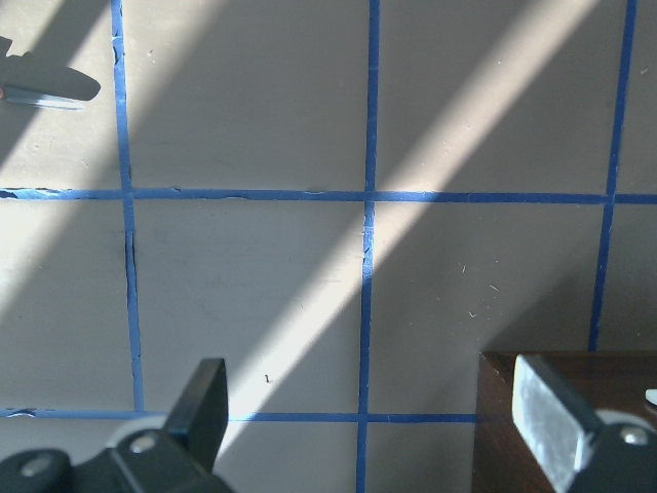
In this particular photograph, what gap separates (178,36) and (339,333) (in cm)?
32.6

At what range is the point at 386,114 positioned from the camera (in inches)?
18.08

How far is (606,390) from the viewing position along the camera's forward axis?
0.409 m

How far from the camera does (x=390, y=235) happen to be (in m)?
0.479

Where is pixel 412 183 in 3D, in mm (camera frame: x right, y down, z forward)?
(73, -61, 470)

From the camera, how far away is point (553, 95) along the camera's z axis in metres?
0.458

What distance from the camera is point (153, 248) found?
1.569 ft

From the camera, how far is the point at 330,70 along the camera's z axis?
452 mm

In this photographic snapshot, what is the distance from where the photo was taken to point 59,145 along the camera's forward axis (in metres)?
0.460

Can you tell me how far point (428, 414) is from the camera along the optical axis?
0.511m

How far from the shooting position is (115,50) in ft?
1.469

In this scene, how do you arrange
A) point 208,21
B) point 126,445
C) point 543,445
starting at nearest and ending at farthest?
point 126,445
point 543,445
point 208,21

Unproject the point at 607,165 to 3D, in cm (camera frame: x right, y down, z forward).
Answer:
(26.5, -7.8, 47.0)

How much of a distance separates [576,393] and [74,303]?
1.623 feet

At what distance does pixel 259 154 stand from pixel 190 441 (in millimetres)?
387

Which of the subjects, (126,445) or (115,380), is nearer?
(126,445)

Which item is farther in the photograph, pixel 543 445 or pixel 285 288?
pixel 285 288

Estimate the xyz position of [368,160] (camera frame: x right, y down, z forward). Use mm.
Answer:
(30, -82, 466)

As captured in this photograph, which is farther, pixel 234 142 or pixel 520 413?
pixel 234 142

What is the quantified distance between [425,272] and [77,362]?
371mm

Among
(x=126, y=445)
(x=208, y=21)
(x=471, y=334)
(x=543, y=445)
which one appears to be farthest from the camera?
(x=471, y=334)

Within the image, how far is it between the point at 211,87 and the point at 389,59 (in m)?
0.170

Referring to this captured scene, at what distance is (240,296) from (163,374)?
118mm
